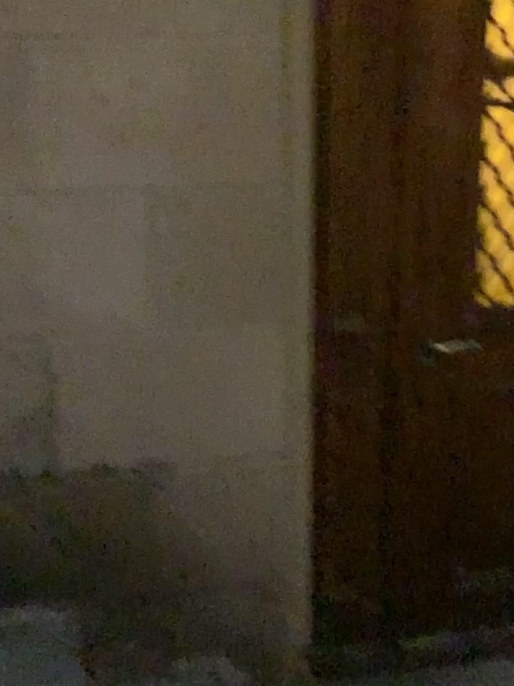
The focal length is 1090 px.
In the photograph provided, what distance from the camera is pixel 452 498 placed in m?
3.01

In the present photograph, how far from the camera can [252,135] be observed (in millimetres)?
2259

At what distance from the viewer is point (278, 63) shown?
2.27 metres

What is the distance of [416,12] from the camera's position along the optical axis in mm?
2516

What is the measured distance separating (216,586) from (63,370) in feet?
1.97

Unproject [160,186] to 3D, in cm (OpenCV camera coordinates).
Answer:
(-20, -32, 224)

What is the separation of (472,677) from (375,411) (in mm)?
834

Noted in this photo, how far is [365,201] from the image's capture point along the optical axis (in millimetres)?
2619

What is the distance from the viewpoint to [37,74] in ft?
7.05

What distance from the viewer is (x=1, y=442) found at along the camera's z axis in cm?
233

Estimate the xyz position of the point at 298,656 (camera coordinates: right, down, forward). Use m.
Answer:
(0.10, 0.75, 2.67)

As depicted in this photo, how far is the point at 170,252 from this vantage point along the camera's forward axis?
7.47 feet

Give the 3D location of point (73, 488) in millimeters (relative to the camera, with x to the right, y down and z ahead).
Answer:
(-389, 307, 2365)

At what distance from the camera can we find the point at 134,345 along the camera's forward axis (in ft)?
7.59
